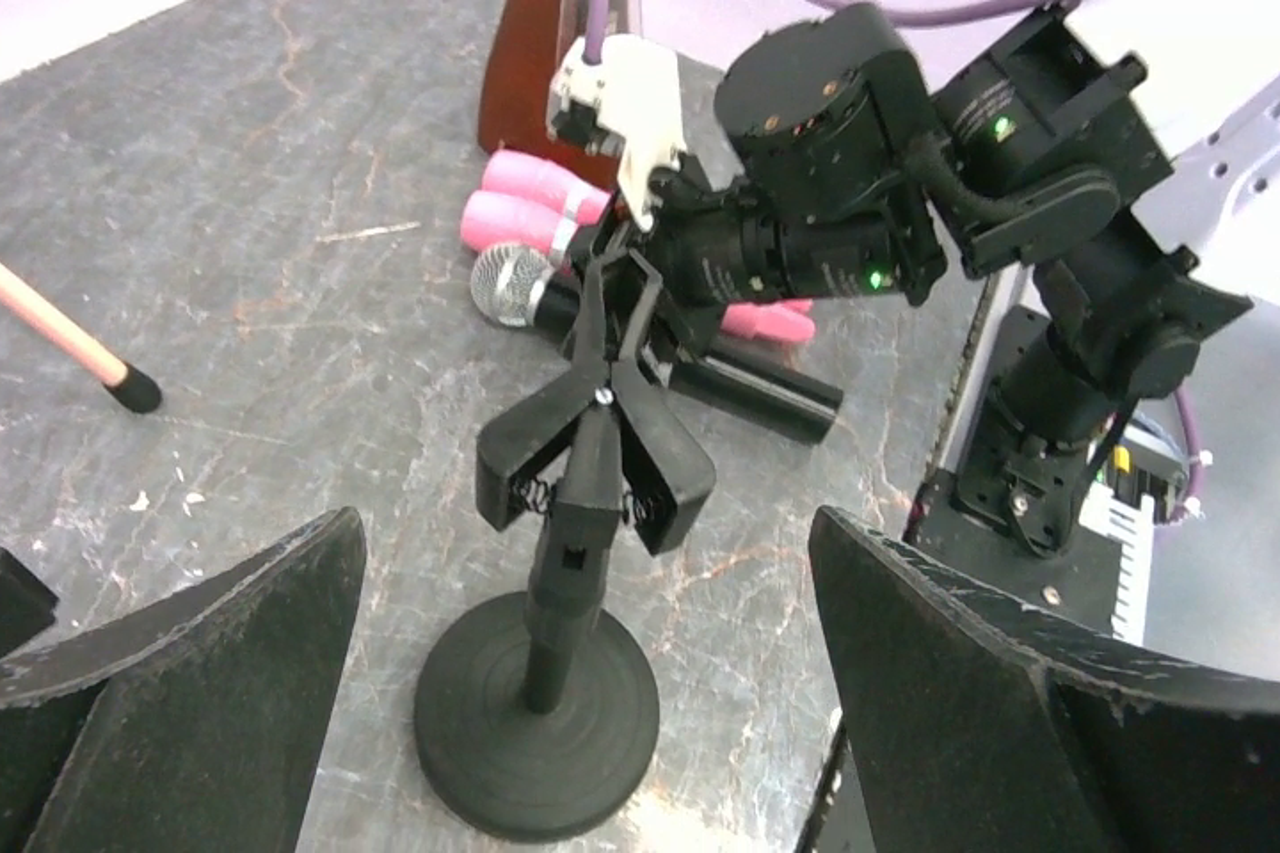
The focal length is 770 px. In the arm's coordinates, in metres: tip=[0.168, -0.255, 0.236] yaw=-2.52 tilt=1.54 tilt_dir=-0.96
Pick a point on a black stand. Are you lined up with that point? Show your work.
Black stand: pixel (543, 709)
Spot straight below the gripper: (533, 784)
Error right in the picture ≈ 0.002 m
Error up in the picture ≈ 0.029 m
Picture right, in the arm's axes = (cos(yaw), sin(yaw)) = (cos(-2.52), sin(-2.52)) = (-0.813, -0.582)
Picture up, in the arm's axes = (-sin(yaw), cos(yaw)) = (0.582, -0.813)
Move = error right * picture right + error up * picture up = 0.002 * (-0.813, -0.582) + 0.029 * (0.582, -0.813) = (0.015, -0.025) m
New position = tip + move = (0.168, -0.255) + (0.015, -0.025) = (0.183, -0.280) m
Length of the move = sqrt(0.015^2 + (-0.025)^2) = 0.029 m
Lined up (within 0.02 m)? 0.029 >= 0.02, so no
